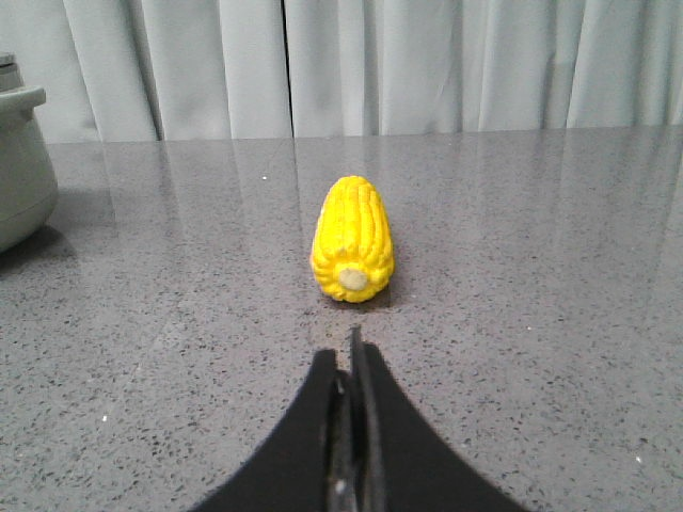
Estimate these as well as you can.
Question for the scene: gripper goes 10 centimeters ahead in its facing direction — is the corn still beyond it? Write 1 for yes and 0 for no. 1
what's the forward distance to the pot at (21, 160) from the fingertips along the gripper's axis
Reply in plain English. The approach depth from the fingertips to the pot is about 28.7 centimeters.
